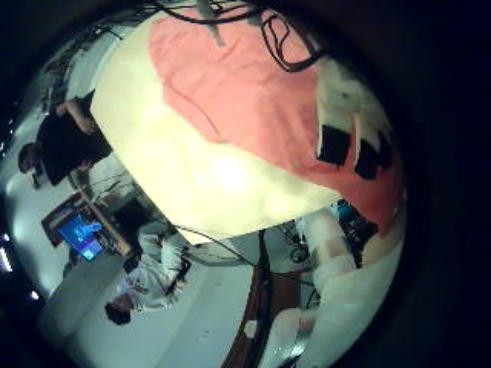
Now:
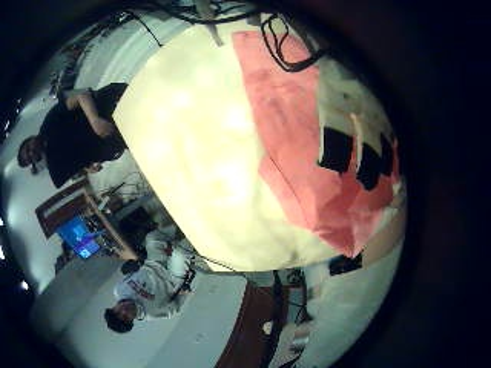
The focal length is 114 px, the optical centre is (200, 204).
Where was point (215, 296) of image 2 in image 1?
[220, 289]
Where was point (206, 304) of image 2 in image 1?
[211, 298]
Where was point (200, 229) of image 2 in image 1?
[159, 187]
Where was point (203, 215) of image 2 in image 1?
[156, 168]
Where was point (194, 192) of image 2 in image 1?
[143, 145]
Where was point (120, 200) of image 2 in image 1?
[119, 201]
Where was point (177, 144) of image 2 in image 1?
[126, 109]
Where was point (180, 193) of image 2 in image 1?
[135, 152]
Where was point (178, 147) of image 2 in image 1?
[127, 111]
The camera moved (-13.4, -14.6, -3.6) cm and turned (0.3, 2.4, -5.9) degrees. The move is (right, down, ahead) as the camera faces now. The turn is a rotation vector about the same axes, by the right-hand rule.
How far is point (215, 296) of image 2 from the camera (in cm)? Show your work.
Same point in image 1: (220, 289)
Lens distortion: too large to triangulate
Depth by eye ~ 145.7 cm
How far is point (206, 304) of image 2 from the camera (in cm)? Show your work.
Same point in image 1: (211, 298)
Lens distortion: too large to triangulate
Depth by eye ~ 138.9 cm
